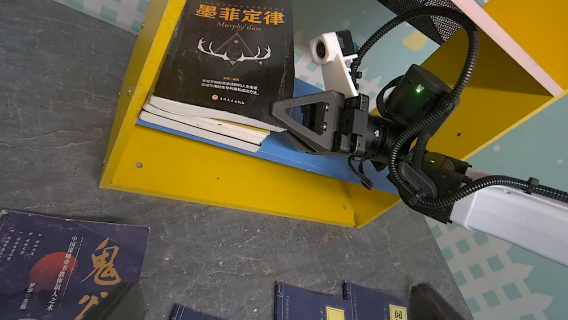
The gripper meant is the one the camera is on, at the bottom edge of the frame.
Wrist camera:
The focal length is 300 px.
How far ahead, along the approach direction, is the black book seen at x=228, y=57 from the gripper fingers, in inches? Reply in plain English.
Looking down the gripper's axis, the fingertips are behind the black book seen at x=228, y=57 by 10.8 inches.

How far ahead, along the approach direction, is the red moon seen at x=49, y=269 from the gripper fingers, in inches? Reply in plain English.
Looking down the gripper's axis, the fingertips are behind the red moon seen at x=49, y=269 by 6.0 inches.

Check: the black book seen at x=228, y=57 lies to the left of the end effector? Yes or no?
yes

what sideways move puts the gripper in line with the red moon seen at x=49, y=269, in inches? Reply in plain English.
To be in line with the red moon seen at x=49, y=269, the fingertips should slide 8.8 inches to the left.

